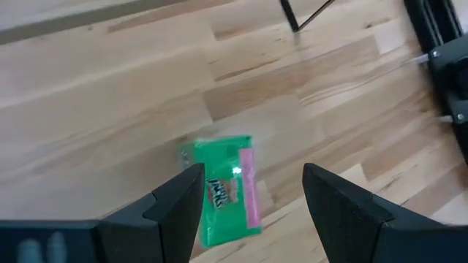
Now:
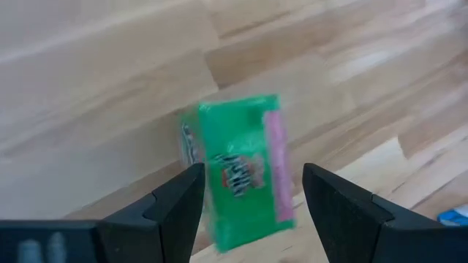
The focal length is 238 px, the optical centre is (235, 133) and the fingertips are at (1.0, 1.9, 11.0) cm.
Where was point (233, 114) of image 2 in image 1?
[217, 150]
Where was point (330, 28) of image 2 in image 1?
[304, 74]
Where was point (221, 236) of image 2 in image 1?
[205, 236]
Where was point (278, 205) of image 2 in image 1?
[249, 216]
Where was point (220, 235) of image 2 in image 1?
[205, 236]
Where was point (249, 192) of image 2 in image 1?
[227, 205]
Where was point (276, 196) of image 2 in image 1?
[247, 208]
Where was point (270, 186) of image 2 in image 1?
[243, 202]
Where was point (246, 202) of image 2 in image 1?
[224, 212]
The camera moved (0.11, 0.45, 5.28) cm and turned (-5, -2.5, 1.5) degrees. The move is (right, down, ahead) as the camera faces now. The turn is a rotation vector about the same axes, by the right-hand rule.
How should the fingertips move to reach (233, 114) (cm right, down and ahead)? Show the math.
Match in image 1: (217, 150)
Lens distortion: small, but the parallax is too slight for a reliable depth
Depth ≈ 10.9 cm
Right of the camera = (x − centre x) × depth ÷ focal length = (233 − 235) × 10.9 ÷ 238 = -0.1 cm
Down from the camera = (y − centre y) × depth ÷ focal length = (114 − 133) × 10.9 ÷ 238 = -0.9 cm
Offset = (right, down, depth) − fingertips = (-0.1, -0.9, 10.9) − (1.0, 1.9, 11.0) = (-1.1, -2.8, -0.1) cm
Between the fingers? no
